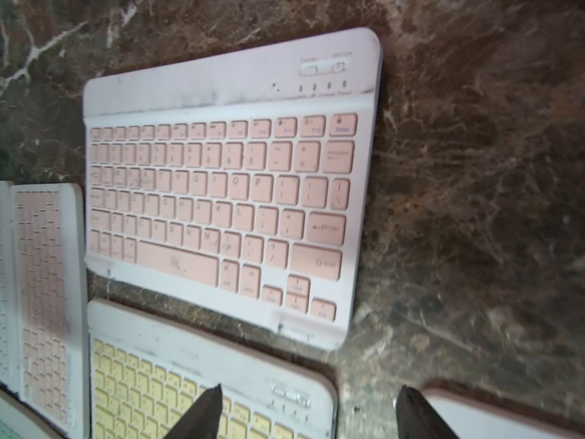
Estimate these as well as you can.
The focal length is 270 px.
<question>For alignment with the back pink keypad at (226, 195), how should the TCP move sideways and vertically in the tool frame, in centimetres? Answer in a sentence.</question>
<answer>To center the back pink keypad at (226, 195) on the tool axis, the gripper moves 5.3 cm left and 3.8 cm up.</answer>
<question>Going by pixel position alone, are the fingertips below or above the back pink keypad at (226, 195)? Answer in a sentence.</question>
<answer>In the picture, the fingertips are below the back pink keypad at (226, 195).</answer>
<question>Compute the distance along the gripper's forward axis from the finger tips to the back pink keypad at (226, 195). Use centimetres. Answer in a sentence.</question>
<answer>The remaining forward travel before the fingers are even with the back pink keypad at (226, 195) is 10.4 cm.</answer>
